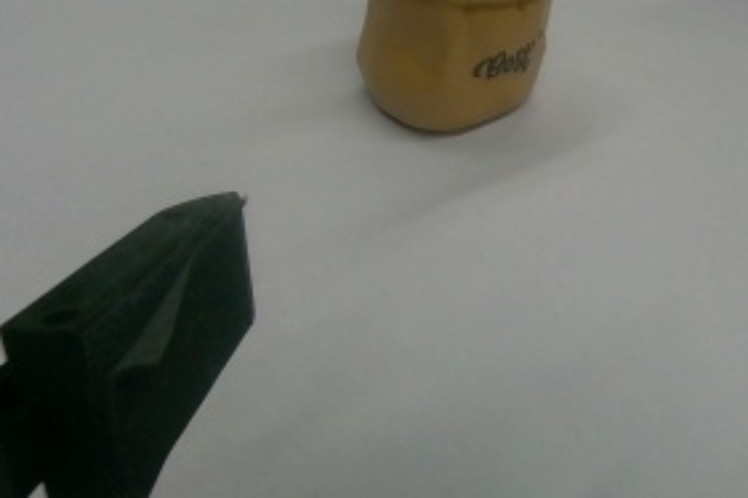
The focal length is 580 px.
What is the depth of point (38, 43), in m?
0.273
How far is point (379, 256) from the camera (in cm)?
19.7
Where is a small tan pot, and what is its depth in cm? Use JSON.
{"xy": [453, 27], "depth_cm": 21.7}
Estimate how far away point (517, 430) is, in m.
0.156
